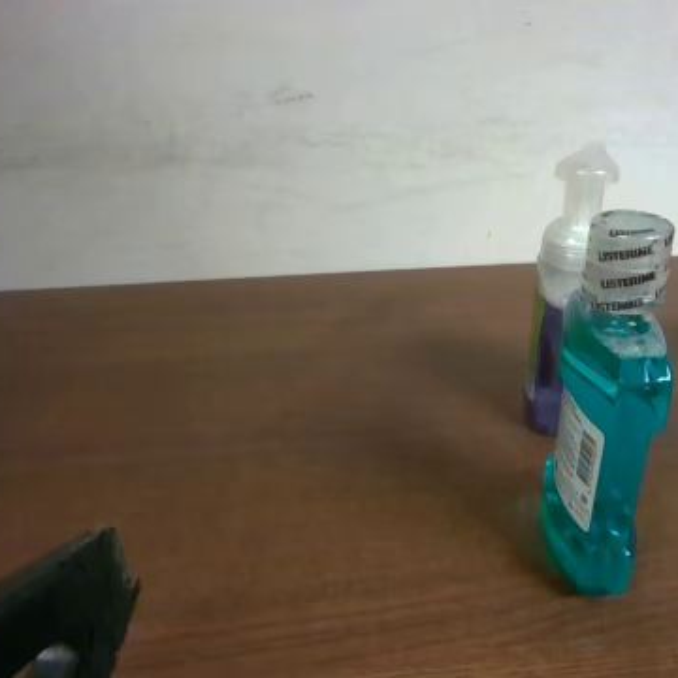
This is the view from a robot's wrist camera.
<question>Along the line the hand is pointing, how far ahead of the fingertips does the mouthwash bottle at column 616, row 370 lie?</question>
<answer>Roughly 141 millimetres.</answer>
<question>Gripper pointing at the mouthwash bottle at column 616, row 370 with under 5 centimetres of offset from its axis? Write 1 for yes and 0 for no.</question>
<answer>0</answer>
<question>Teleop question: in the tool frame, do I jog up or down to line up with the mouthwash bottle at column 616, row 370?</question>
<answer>Down.</answer>
